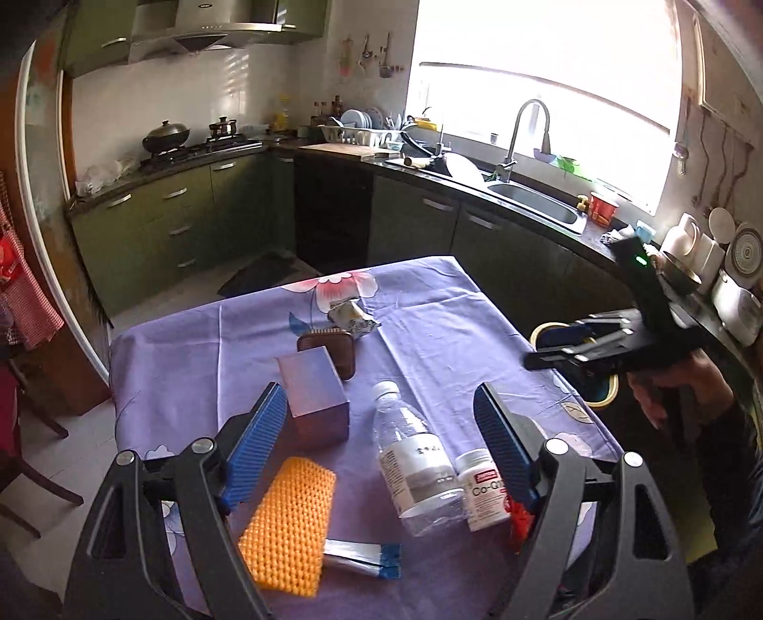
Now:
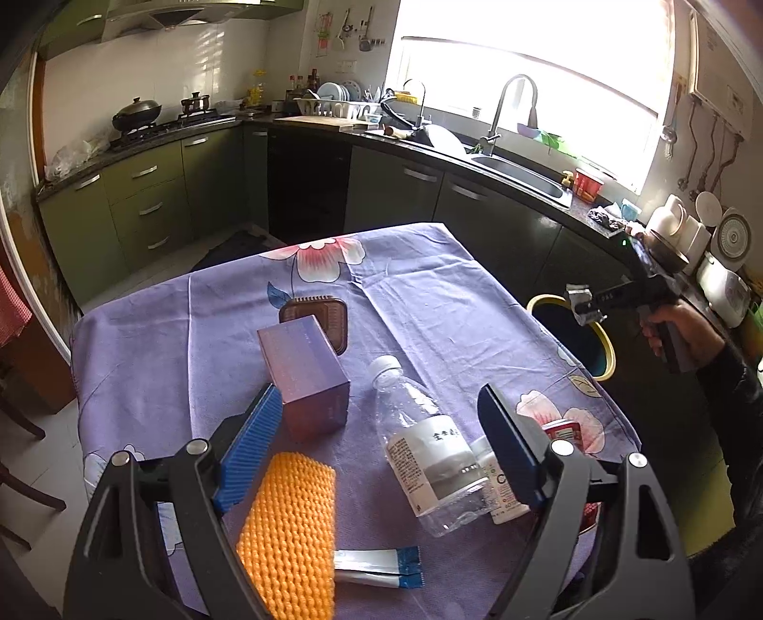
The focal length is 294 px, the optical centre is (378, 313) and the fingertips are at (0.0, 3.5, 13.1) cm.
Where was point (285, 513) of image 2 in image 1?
[289, 503]
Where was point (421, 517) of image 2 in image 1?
[403, 518]
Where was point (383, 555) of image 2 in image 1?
[368, 548]
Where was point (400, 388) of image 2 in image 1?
[395, 409]
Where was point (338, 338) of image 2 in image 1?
[346, 365]
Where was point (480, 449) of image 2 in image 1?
[462, 465]
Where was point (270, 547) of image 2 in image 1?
[273, 528]
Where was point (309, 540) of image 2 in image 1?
[306, 526]
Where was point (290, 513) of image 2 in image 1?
[293, 504]
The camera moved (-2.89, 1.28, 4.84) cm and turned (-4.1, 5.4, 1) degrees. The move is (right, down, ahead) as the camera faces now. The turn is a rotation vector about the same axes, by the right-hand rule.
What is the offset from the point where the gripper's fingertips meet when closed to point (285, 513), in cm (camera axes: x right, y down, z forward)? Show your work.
Same point in image 1: (289, 503)
Lens distortion: too large to triangulate
Depth by eye: about 15.9 cm
Right of the camera: about -6.3 cm
Down from the camera: about 13.7 cm
Offset = (right, down, depth) - fingertips = (-6.3, 13.7, 15.9) - (0.0, 3.5, 13.1) = (-6.3, 10.2, 2.8) cm
Between the fingers? no
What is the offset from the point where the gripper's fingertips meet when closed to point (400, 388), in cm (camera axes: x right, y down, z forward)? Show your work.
Same point in image 1: (395, 409)
Lens distortion: small
Corrected for the turn = (395, 409) rotated by (4.1, -5.4, -1) degrees = (369, 386)
Disparity in x = 369 - 400 = -31 px
Pixels from centre = 369 - 378 = -9 px
Depth = (focal length * move right - pixels from centre * move ahead) / disparity = (294 * (-2.89) - (-9) * 4.84) / (-31) = (-849.66 - (-43.56)) / (-31) = -806.1 / (-31) = 26.0 cm
Right of the camera: about 2.0 cm
Down from the camera: about 6.8 cm
Offset = (right, down, depth) - fingertips = (2.0, 6.8, 26.0) - (0.0, 3.5, 13.1) = (2.0, 3.3, 12.9) cm
Between the fingers? no
